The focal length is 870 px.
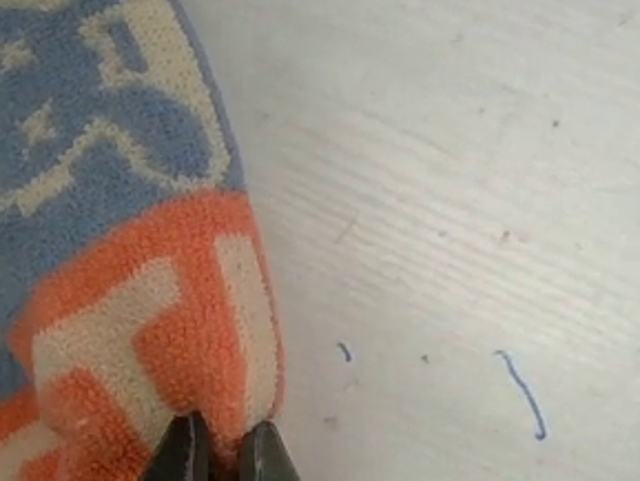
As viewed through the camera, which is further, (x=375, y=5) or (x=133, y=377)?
(x=375, y=5)

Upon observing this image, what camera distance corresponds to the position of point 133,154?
153mm

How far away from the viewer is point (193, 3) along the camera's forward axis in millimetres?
224

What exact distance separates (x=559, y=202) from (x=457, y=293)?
34 mm

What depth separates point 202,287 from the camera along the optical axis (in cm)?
14.3

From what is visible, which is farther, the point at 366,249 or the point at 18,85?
the point at 366,249

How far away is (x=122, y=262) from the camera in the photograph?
14.7cm

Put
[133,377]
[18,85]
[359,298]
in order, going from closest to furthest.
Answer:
[133,377] < [18,85] < [359,298]

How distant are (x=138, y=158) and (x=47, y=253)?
0.024 m

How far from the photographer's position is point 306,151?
220 millimetres

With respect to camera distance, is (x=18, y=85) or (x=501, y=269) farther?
(x=501, y=269)

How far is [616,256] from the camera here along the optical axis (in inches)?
8.73

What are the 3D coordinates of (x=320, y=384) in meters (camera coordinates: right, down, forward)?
(0.000, 0.035, 0.212)

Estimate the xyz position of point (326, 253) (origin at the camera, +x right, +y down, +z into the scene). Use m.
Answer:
(0.001, 0.004, 0.217)

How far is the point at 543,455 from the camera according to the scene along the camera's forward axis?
0.213 meters

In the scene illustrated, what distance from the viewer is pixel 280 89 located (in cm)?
22.2

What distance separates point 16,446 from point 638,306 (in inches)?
5.94

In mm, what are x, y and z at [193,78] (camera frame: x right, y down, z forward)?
(-23, -28, 158)

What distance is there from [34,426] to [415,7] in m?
0.137

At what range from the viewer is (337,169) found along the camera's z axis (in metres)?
0.220

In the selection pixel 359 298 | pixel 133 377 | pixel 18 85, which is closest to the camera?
pixel 133 377

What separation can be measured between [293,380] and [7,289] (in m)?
0.079

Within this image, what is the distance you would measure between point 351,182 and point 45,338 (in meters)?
0.095
